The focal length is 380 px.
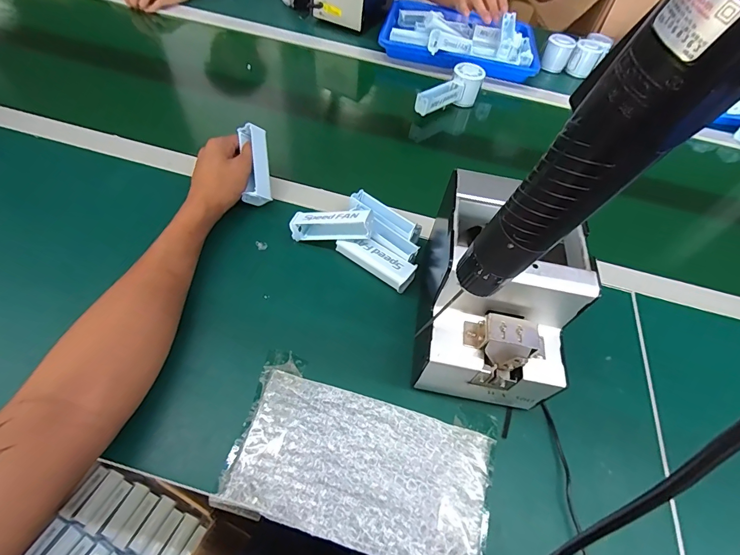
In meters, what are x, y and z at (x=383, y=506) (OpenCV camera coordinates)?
(0.011, 0.198, 0.324)

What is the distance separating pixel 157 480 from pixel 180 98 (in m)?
1.664

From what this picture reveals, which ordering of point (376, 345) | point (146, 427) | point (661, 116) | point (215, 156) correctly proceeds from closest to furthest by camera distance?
point (661, 116), point (146, 427), point (376, 345), point (215, 156)

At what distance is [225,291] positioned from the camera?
428mm

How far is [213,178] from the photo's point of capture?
0.462 metres

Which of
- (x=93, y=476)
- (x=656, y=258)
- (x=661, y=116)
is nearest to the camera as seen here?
(x=661, y=116)

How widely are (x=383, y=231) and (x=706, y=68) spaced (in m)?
0.367

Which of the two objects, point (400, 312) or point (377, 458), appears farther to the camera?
point (400, 312)

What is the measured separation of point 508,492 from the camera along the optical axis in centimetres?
34.3

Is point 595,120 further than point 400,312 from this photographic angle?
No

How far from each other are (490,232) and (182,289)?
1.061 feet

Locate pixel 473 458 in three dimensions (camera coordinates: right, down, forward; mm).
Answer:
(98, 172, 356)

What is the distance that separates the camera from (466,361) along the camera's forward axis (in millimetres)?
330

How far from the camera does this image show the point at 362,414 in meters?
0.368

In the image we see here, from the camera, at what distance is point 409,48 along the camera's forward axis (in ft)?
2.508

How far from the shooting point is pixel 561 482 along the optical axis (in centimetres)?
34.9

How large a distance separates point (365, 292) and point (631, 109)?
0.350m

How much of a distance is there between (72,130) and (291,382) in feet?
1.693

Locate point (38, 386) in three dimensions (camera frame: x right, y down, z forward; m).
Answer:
(-0.249, 0.081, 0.281)

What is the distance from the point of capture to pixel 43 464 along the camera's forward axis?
0.817 feet

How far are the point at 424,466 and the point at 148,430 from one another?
0.837 ft

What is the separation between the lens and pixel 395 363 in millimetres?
407

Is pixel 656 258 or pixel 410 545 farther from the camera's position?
pixel 656 258
